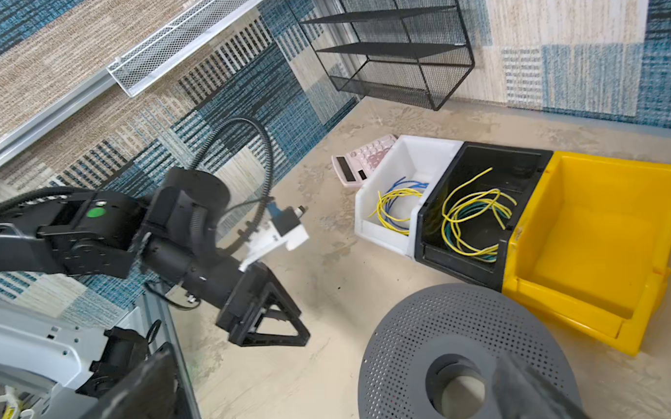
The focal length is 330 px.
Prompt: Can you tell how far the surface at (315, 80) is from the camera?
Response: 89.4 cm

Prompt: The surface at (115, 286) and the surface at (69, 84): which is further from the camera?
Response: The surface at (115, 286)

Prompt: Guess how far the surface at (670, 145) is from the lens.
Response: 42.8 cm

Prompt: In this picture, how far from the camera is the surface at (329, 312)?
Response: 52.7 cm

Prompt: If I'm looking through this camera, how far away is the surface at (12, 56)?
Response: 55.6 cm

